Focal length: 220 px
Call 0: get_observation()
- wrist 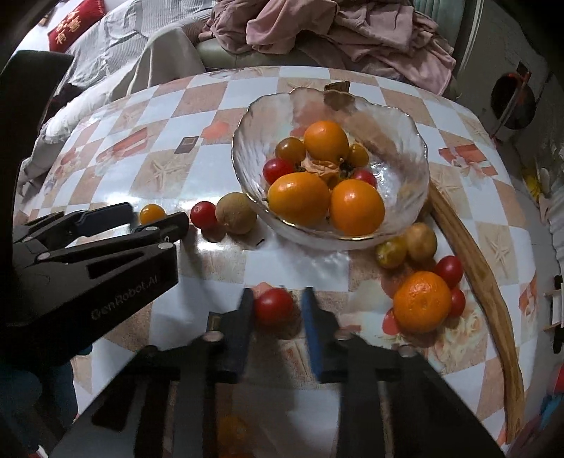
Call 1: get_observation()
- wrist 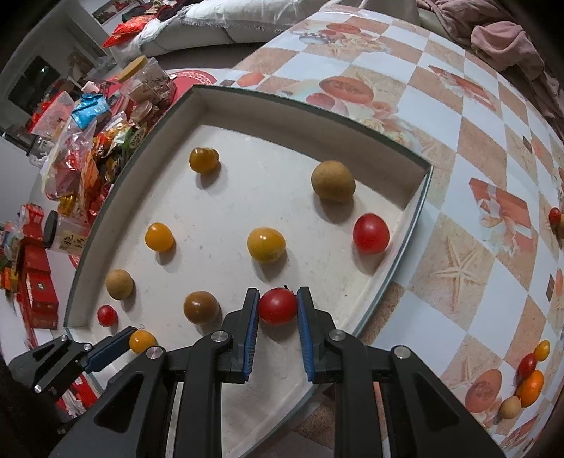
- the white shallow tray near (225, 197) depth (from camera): 6.1 in
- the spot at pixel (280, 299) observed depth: 4.4 in
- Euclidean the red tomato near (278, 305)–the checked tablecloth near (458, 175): 6.7 in
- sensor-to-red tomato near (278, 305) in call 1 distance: 4.3 in
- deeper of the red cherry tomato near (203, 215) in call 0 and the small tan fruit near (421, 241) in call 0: the red cherry tomato
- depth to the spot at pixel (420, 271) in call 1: 4.7 in
